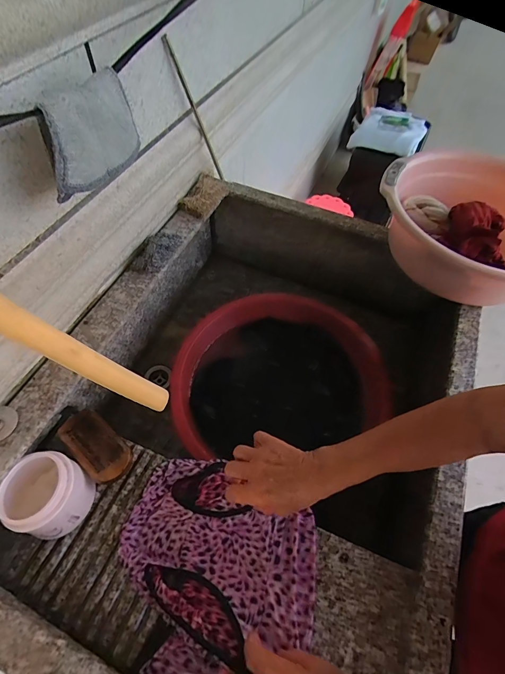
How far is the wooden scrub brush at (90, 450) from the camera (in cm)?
51.5
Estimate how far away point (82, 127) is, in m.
0.360
